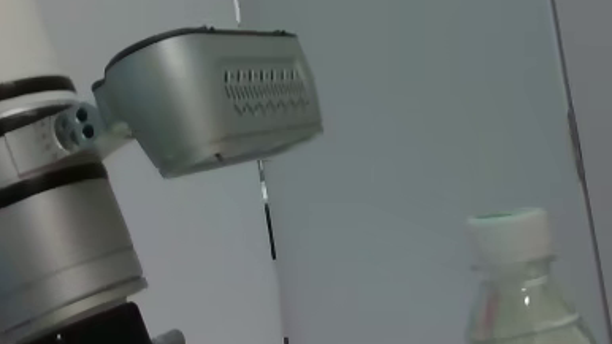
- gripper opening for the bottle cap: 1.8 centimeters
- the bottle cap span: 2.9 centimeters
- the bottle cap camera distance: 35.4 centimeters
